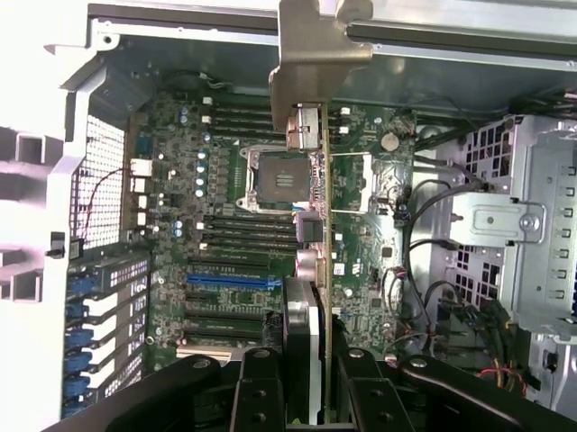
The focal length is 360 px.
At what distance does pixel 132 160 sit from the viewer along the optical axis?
363 mm

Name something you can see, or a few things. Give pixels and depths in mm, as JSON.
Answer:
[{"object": "motherboard", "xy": [170, 162], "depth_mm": 393}]

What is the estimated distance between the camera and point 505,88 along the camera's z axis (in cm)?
30.6

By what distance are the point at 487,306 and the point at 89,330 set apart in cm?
34.8

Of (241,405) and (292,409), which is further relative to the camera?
(292,409)

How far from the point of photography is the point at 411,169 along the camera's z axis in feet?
1.301

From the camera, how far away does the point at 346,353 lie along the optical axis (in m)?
0.109

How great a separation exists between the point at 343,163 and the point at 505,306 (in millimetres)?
212

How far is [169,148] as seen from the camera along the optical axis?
39.2 cm

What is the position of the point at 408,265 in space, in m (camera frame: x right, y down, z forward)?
(0.134, 0.051, 0.393)

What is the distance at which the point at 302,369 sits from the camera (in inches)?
4.54

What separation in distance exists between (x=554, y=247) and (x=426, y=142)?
0.165 metres

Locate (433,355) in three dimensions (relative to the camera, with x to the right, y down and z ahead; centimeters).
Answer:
(15.2, 14.1, 36.8)

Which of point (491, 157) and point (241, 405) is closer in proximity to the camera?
point (241, 405)

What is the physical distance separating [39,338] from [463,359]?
1.537ft

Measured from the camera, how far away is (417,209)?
401 mm

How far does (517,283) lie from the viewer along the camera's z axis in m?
0.323

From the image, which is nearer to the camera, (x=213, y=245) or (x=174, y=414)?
(x=174, y=414)
